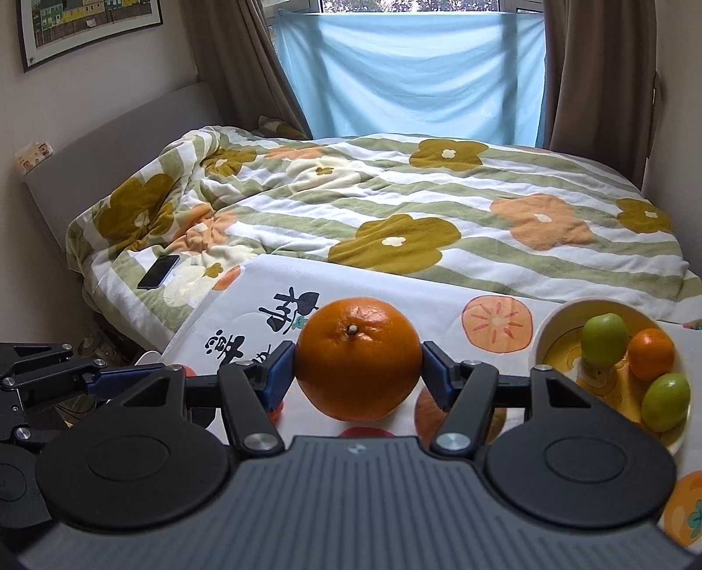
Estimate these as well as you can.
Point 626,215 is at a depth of 71.5 centimetres.
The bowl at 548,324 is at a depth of 27.0 centimetres.
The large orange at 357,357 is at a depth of 11.7 centimetres.
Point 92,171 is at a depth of 86.3 centimetres.
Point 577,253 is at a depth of 64.1 centimetres.
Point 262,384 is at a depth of 9.7 centimetres.
